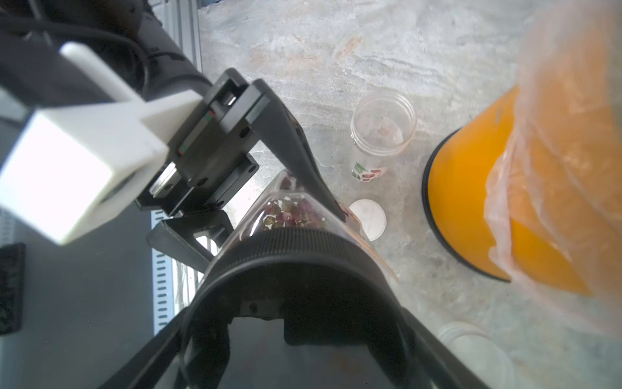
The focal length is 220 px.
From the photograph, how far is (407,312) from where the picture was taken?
84 mm

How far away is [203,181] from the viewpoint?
0.462 ft

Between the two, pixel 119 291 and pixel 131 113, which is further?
pixel 119 291

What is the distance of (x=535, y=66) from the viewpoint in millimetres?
136

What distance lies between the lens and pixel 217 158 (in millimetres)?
130

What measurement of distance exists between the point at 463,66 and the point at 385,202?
0.845ft

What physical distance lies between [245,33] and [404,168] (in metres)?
0.41

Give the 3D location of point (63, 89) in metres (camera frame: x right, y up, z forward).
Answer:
(-0.066, 0.028, 0.061)

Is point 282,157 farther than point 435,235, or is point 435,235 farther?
point 435,235

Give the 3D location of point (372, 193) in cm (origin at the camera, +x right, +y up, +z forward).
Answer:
(12.3, 0.1, 36.0)

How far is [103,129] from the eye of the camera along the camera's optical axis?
0.06 m

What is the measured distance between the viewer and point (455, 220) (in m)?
0.28

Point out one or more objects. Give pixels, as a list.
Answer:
- black lid [296, 270]
- round clear jar [383, 125]

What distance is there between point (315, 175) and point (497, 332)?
37.7cm

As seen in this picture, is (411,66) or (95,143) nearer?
(95,143)

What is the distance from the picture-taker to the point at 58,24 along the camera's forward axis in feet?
0.34

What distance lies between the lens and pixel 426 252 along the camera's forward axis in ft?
1.10

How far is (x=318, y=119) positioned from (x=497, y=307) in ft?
1.25
